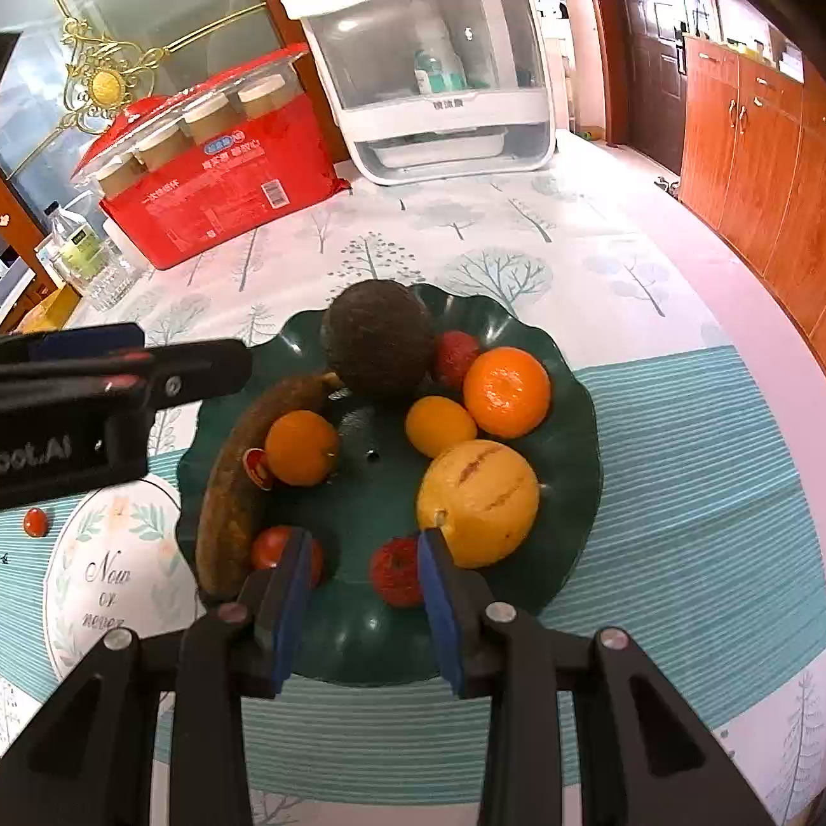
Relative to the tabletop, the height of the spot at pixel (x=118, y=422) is 15.8 centimeters.
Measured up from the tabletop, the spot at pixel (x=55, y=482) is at 16.1 centimeters.
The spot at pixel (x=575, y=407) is 2.6 centimeters above the tabletop.
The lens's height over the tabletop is 19.4 centimeters.
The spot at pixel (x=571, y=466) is 2.3 centimeters above the tabletop.
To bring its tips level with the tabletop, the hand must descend 6.9 centimeters.
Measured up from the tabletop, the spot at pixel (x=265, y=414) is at 3.7 centimeters.
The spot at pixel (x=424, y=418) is 3.4 centimeters above the tabletop.
